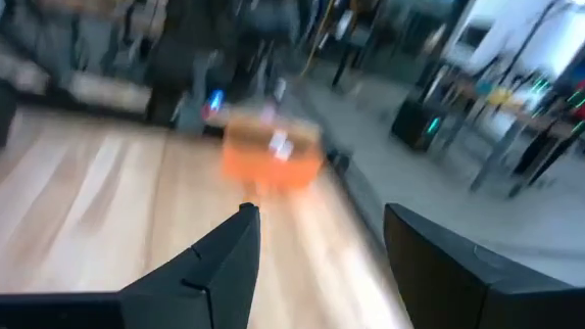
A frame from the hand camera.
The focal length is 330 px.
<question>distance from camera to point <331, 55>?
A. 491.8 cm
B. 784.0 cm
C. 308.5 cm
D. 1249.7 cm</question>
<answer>A</answer>
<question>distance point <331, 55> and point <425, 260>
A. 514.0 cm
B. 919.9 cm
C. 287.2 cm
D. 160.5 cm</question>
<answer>A</answer>
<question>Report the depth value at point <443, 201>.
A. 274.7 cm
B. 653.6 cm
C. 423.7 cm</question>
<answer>A</answer>
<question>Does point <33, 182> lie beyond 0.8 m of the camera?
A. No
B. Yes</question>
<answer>A</answer>
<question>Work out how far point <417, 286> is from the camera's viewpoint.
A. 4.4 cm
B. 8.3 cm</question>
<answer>B</answer>
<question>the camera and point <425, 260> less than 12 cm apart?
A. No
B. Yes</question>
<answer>B</answer>
